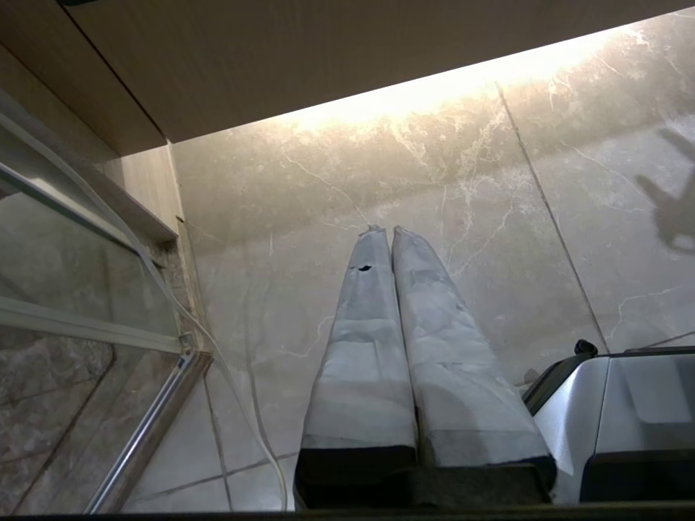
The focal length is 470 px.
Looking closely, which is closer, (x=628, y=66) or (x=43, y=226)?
(x=43, y=226)

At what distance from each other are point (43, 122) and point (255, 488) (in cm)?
51.8

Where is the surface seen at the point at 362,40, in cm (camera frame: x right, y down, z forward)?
(1.6, -22.8, 49.2)

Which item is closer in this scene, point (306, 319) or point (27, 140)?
point (27, 140)

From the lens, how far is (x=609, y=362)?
449 millimetres

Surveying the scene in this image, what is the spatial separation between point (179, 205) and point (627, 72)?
2.599ft

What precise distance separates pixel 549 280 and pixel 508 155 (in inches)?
8.57

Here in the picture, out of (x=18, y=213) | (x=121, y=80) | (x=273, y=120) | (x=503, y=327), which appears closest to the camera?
(x=18, y=213)

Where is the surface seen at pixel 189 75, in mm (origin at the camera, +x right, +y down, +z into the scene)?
(-153, -179, 461)

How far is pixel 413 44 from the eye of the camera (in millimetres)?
518

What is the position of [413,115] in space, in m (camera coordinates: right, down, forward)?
(0.114, -0.245, 0.804)

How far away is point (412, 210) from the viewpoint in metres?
0.759

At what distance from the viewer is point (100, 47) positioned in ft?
1.303

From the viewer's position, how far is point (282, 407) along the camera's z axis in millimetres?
677

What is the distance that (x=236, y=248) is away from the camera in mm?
745

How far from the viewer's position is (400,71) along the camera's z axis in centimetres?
55.3

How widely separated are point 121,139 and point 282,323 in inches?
13.18

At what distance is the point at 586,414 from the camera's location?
442mm

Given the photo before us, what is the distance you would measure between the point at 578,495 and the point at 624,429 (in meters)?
0.075

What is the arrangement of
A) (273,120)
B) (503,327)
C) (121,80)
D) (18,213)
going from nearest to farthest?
(18,213), (121,80), (503,327), (273,120)

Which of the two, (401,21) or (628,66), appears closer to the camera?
(401,21)

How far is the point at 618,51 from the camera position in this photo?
829 mm

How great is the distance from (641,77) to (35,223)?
0.923 m
